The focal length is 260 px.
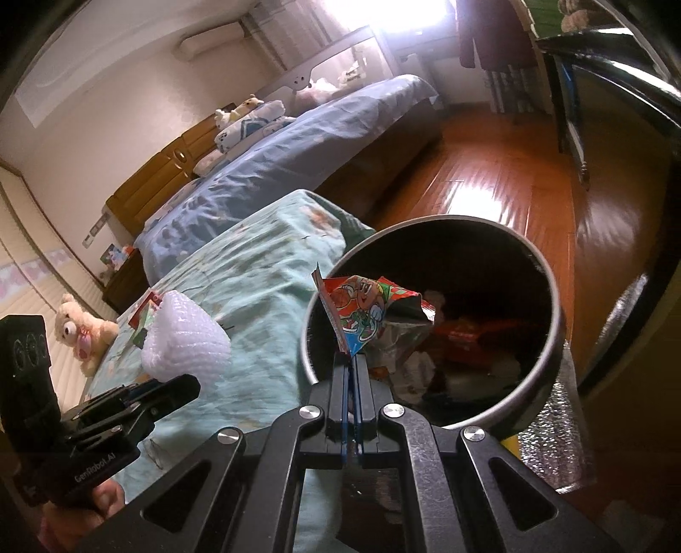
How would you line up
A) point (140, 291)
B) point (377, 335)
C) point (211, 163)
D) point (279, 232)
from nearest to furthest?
point (377, 335), point (279, 232), point (140, 291), point (211, 163)

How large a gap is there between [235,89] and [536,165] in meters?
3.204

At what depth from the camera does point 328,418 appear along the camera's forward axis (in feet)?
0.250

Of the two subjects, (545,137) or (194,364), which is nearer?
(194,364)

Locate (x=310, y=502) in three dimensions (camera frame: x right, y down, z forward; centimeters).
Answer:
(-2.2, 13.2, 12.5)

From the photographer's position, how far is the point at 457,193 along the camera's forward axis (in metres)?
1.054

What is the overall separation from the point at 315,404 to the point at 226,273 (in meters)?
0.296

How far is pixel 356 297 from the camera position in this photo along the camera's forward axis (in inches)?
4.68

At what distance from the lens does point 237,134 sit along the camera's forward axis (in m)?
1.521

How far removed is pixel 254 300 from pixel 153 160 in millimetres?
2762

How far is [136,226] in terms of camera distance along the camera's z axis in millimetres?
1851

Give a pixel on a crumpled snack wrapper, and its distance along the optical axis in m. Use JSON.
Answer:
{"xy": [366, 317], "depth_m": 0.117}

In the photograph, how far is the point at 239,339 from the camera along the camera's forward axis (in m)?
0.226

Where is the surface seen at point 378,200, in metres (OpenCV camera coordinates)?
(0.161, -0.456, 1.253)

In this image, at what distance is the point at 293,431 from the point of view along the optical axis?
0.069 m

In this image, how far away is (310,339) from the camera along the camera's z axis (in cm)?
21.2

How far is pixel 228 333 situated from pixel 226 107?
322.3 cm

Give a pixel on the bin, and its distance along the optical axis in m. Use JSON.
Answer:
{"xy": [549, 277], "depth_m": 0.141}

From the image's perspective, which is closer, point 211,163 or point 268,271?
point 268,271
